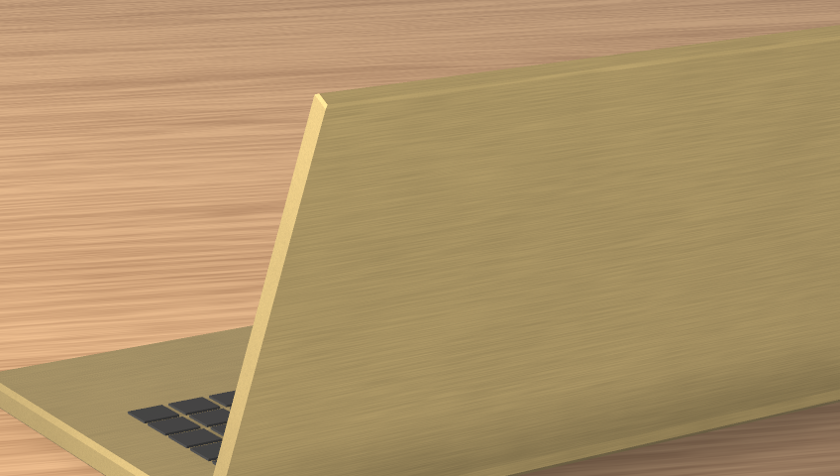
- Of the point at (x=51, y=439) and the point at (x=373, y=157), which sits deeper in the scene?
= point at (x=51, y=439)
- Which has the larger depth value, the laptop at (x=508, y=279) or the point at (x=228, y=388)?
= point at (x=228, y=388)
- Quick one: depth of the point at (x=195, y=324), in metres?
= 1.249
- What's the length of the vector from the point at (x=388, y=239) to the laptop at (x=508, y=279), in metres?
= 0.067
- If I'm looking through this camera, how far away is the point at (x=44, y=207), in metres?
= 1.489
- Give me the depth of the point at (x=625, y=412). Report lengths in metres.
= 1.041
